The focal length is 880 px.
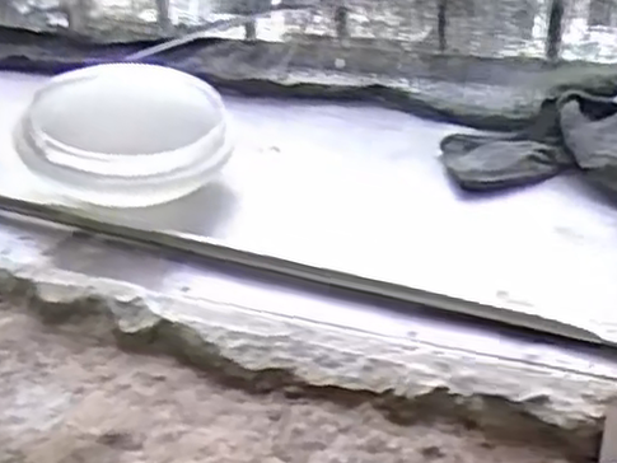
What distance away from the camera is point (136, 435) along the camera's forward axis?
60.5 cm

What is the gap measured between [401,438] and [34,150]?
0.408m

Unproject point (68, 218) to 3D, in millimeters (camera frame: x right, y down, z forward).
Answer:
(-220, -12, 799)

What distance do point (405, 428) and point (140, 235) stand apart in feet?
0.994

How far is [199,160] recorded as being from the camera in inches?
29.91

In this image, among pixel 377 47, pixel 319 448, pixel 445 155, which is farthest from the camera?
pixel 377 47

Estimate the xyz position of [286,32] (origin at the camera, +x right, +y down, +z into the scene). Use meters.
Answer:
(-0.026, -0.237, 1.040)

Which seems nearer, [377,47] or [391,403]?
[391,403]

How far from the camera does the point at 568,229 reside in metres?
0.755

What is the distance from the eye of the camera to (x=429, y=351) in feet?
2.076

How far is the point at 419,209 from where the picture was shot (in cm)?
84.5

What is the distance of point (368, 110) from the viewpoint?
3.108ft

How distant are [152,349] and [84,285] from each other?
0.275 feet

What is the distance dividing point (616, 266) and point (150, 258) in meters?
0.394

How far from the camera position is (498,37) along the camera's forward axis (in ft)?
3.150

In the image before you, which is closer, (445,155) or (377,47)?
(445,155)

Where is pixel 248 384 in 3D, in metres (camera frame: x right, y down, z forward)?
(-0.043, 0.111, 0.636)

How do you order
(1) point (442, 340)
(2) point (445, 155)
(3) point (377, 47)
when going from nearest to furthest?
(1) point (442, 340)
(2) point (445, 155)
(3) point (377, 47)

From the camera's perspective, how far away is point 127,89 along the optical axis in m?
0.875

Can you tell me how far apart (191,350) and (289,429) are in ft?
0.359

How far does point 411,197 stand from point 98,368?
350mm

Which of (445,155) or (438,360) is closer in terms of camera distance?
(438,360)

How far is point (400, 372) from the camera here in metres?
0.614
